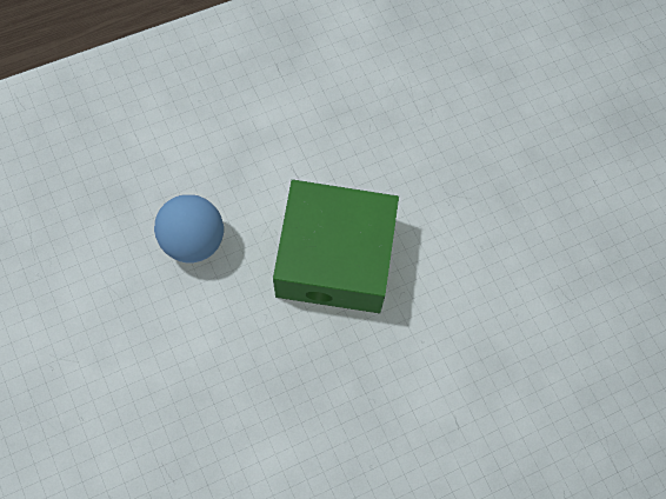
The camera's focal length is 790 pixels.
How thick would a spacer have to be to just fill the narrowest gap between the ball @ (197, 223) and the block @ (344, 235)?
0.03 m

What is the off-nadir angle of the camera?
22°

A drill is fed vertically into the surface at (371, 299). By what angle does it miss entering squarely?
89°

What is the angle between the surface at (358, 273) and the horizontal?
0°

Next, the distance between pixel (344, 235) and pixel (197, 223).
0.08 m

